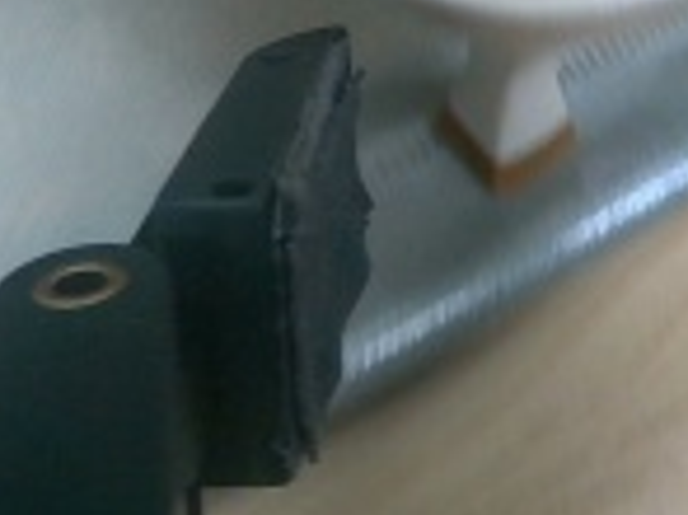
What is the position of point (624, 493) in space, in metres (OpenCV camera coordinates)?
(0.039, 0.033, 0.141)

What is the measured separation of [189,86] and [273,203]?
0.086 metres

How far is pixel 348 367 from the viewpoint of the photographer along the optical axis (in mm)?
144

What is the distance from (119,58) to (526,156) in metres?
0.067

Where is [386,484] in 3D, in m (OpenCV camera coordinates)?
(0.006, 0.031, 0.144)

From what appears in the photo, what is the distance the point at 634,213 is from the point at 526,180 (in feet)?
0.056

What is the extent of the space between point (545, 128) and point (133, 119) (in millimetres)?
63

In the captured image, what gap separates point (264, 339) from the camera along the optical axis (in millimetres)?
84

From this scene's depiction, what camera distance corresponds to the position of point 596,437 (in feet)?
0.472

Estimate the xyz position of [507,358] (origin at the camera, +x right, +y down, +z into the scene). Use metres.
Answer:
(0.024, 0.014, 0.148)

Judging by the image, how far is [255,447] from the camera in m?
0.087

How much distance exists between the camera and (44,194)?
6.25 inches

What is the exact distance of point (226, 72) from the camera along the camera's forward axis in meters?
0.163

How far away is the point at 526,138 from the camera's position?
0.473 feet

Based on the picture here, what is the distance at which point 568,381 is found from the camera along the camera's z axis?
146 mm

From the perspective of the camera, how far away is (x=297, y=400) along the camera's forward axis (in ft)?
0.284

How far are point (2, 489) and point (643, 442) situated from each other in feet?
0.336
